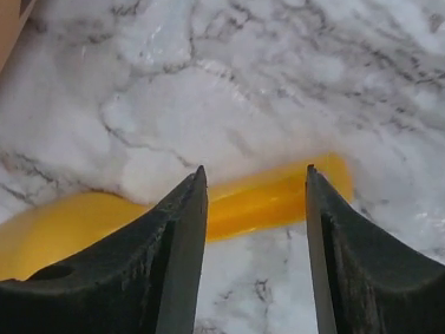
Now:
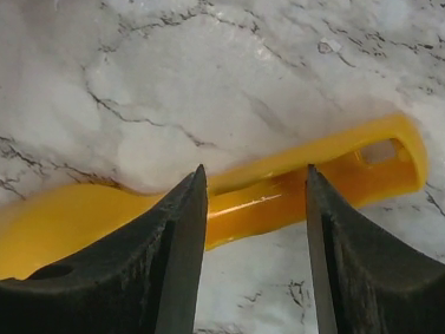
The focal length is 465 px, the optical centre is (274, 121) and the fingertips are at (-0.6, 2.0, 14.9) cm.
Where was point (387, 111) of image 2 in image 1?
[328, 141]
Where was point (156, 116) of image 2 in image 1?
[154, 142]
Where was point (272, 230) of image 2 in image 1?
[242, 236]
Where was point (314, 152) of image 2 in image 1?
[276, 172]
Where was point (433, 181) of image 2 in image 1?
[365, 195]
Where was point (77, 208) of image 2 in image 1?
[87, 214]
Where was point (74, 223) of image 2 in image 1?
[81, 228]
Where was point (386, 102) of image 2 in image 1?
[328, 134]
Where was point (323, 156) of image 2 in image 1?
[283, 175]
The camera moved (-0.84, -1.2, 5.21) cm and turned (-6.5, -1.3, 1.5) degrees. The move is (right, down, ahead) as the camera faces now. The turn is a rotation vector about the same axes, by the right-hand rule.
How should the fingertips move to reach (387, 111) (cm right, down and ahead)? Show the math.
Match in image 1: (328, 141)
Lens distortion: small
Corrected for the turn = (328, 141) rotated by (6.5, 1.3, -1.5) degrees = (339, 87)
Shift in x = 339 - 387 = -48 px
Pixels from centre = 339 - 274 = 65 px
Depth = (focal length * move right - pixels from centre * move ahead) / shift = (465 * (-0.84) - 65 * 5.21) / (-48) = (-390.6 - 338.65) / (-48) = -729.25 / (-48) = 15.2 cm
Right of the camera = (x - centre x) * depth / focal length = (387 - 274) * 15.2 / 465 = 3.7 cm
Down from the camera = (y - centre y) * depth / focal length = (111 - 121) * 15.2 / 465 = -0.3 cm
From the fingertips = (right, down, depth) - fingertips = (3.7, -0.3, 15.2) - (-0.6, 2.0, 14.9) = (4.3, -2.3, 0.3) cm
Between the fingers? no
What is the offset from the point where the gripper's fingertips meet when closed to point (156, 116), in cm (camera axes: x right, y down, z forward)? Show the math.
Match in image 1: (154, 142)
Lens distortion: small
Corrected for the turn = (154, 142) rotated by (6.5, 1.3, -1.5) degrees = (165, 92)
Shift in y = 92 - 116 = -24 px
Pixels from centre = 92 - 121 = -29 px
Depth = (focal length * move down - pixels from centre * move ahead) / shift = (465 * (-1.2) - (-29) * 5.21) / (-24) = (-558 - (-151.09)) / (-24) = -406.91 / (-24) = 17.0 cm
Right of the camera = (x - centre x) * depth / focal length = (156 - 274) * 17.0 / 465 = -4.3 cm
Down from the camera = (y - centre y) * depth / focal length = (116 - 121) * 17.0 / 465 = -0.2 cm
From the fingertips = (right, down, depth) - fingertips = (-4.3, -0.2, 17.0) - (-0.6, 2.0, 14.9) = (-3.7, -2.2, 2.1) cm
Between the fingers? no
